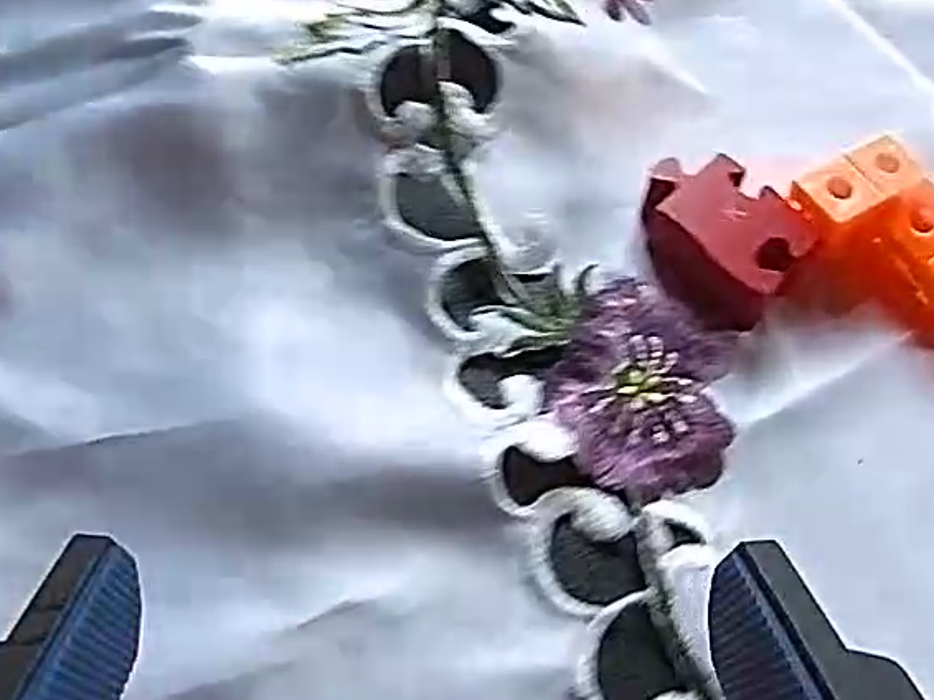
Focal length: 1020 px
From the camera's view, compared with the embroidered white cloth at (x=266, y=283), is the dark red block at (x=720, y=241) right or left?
right
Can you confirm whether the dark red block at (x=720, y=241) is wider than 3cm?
yes
